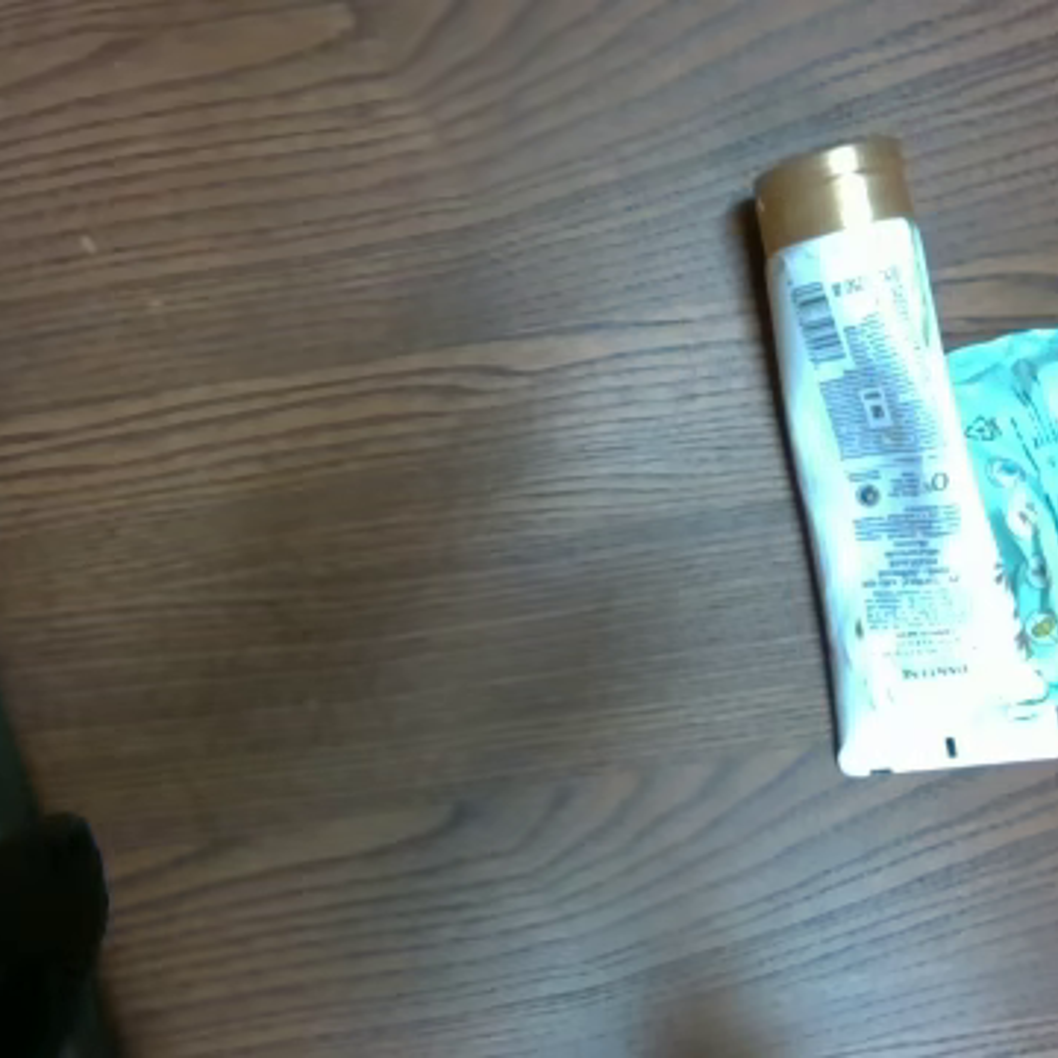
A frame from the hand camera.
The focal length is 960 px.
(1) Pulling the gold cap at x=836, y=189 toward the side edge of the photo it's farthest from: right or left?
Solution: left
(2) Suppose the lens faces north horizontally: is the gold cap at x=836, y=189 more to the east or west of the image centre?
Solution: east
